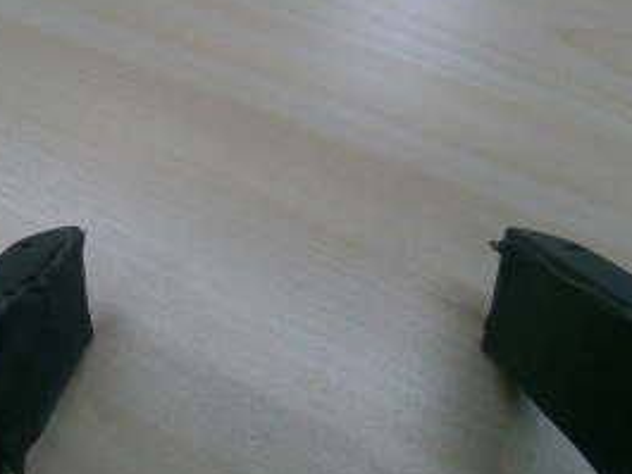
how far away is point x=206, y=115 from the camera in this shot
5.0 in
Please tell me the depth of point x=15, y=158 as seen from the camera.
4.5 in
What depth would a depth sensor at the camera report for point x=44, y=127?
4.7 in
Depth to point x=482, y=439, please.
4.0 in
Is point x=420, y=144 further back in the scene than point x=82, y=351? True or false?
true
